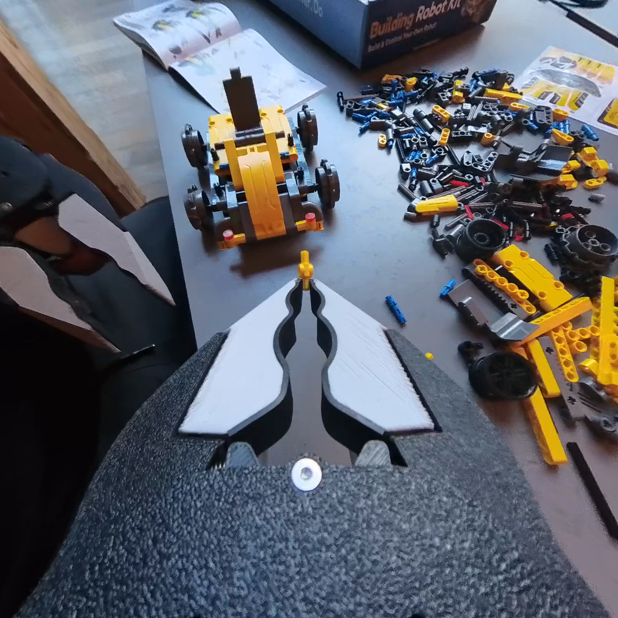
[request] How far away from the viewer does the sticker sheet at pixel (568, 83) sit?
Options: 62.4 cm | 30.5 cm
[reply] 30.5 cm
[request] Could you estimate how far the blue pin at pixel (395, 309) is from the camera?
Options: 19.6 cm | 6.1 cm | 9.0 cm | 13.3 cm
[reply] 19.6 cm
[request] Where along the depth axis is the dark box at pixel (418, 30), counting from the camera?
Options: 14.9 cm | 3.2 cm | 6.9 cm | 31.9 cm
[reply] 31.9 cm
